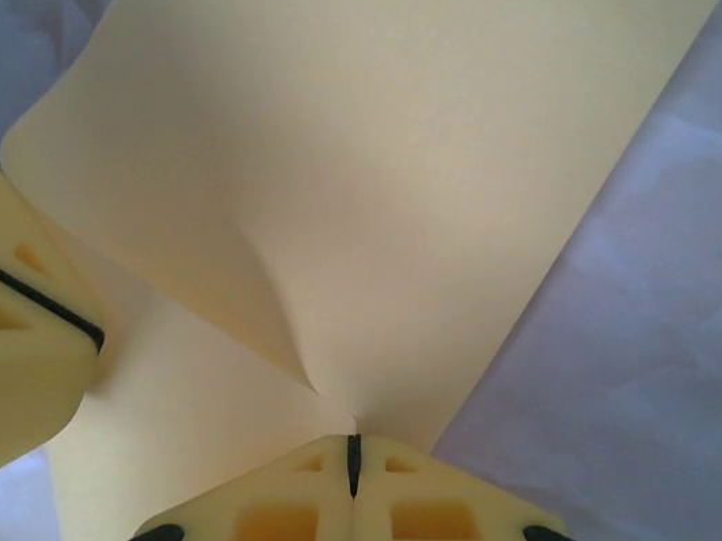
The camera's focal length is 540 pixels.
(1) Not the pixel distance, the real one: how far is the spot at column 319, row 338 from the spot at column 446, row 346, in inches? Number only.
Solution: 0.9
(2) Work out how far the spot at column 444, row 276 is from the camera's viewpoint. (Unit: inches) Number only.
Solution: 3.7
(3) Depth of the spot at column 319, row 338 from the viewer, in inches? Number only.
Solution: 3.8
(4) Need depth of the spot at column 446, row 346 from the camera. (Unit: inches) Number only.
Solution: 3.7
